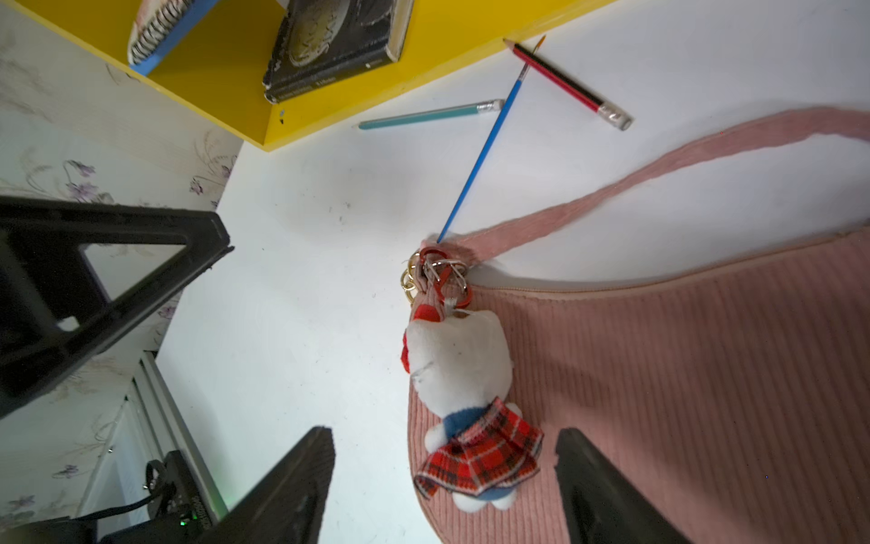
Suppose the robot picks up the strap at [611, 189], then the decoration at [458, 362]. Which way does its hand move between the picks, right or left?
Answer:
Left
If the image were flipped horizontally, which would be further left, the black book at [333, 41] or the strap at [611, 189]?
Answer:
The strap
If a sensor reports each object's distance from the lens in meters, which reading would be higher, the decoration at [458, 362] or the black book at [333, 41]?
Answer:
The black book
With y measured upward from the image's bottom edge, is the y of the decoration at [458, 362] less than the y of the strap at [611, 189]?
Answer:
Yes
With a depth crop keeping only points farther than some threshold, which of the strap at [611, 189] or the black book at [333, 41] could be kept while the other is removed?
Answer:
The black book
